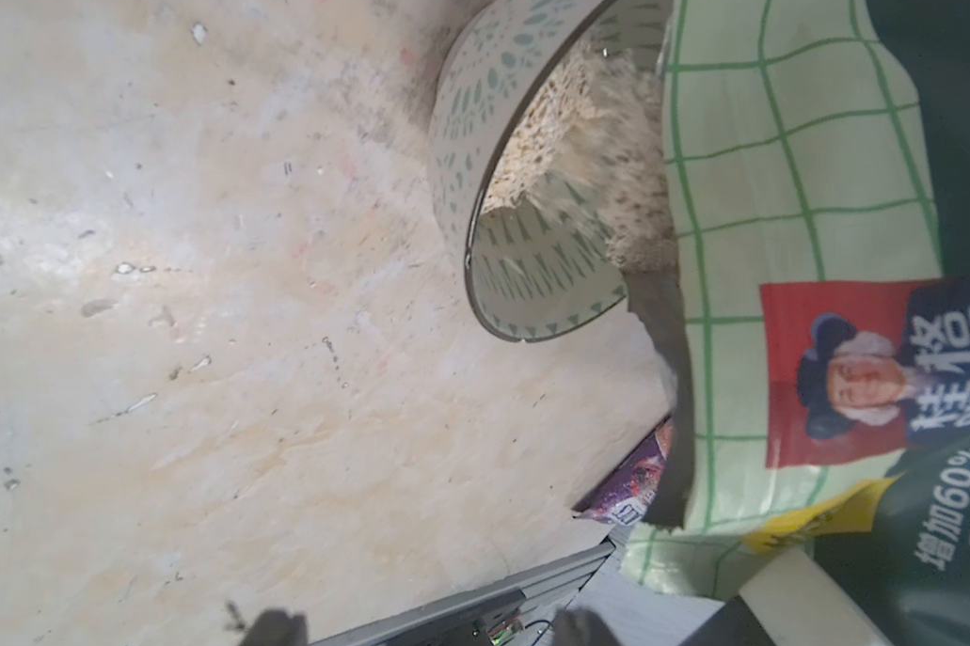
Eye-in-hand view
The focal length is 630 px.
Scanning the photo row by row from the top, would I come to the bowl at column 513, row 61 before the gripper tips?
yes
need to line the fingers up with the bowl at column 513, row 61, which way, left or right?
right
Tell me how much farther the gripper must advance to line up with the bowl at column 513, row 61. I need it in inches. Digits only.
3.3
